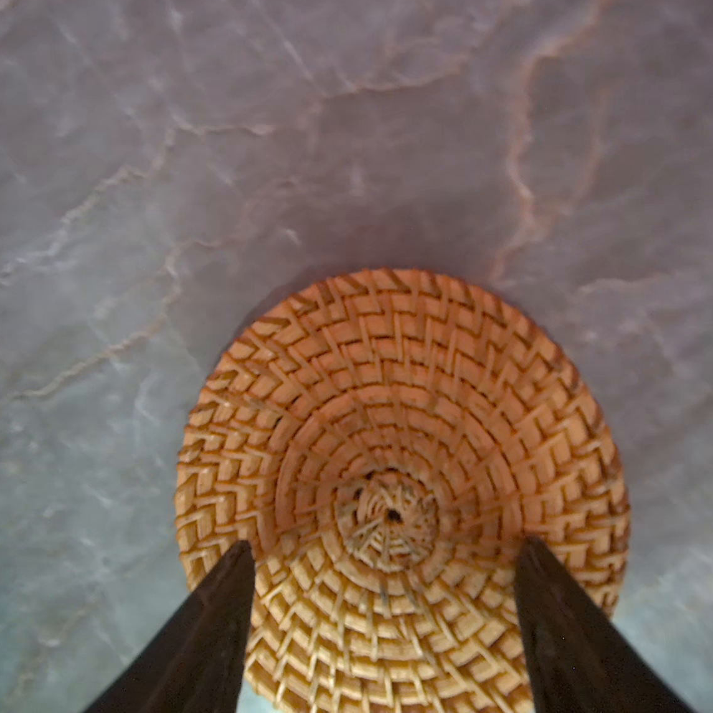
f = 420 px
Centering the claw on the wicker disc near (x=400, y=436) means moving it 4 mm right and 23 mm up.
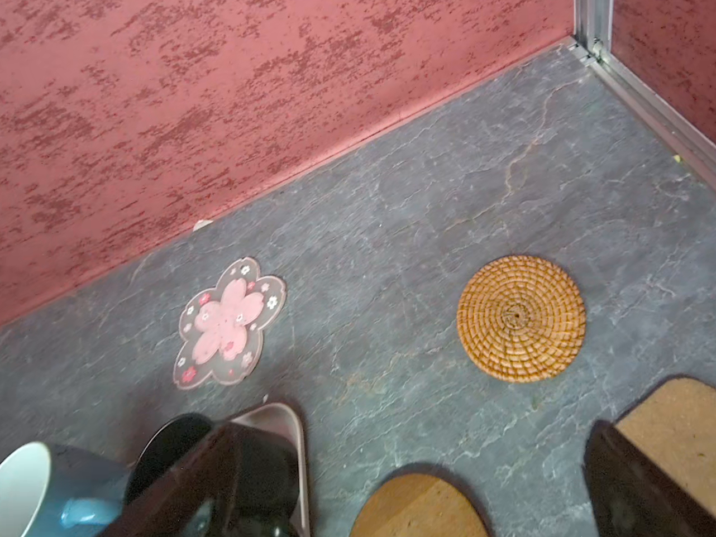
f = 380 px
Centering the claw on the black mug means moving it 108 mm left and 204 mm down.
